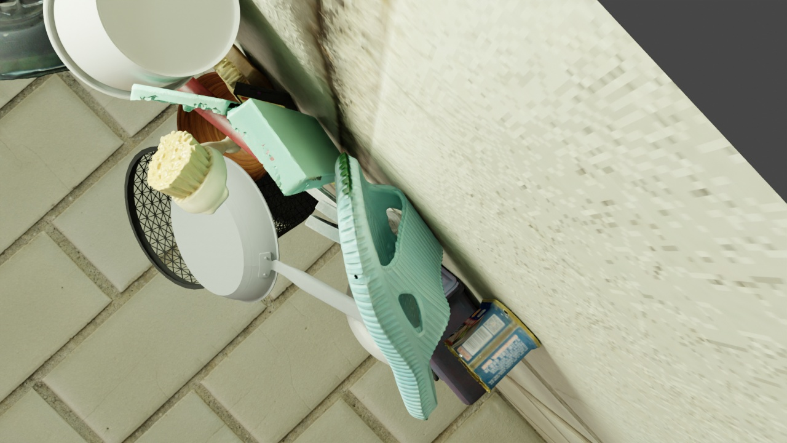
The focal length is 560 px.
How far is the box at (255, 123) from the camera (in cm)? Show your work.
Edge pixels: (138, 85), (309, 189)
Physical size ≈ 16.0 cm
Apparent size = √((309 - 138)² + (189 - 85)²) = 200 px
Depth = focal length × physical size / apparent size = 560 × 16.0 / 200 = 44.8 cm
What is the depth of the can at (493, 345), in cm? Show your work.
Edge pixels: (464, 366), (518, 317)
Physical size ≈ 6.4 cm
Apparent size = √((518 - 464)² + (366 - 317)²) = 73 px
Depth = focal length × physical size / apparent size = 560 × 6.4 / 73 = 49.1 cm
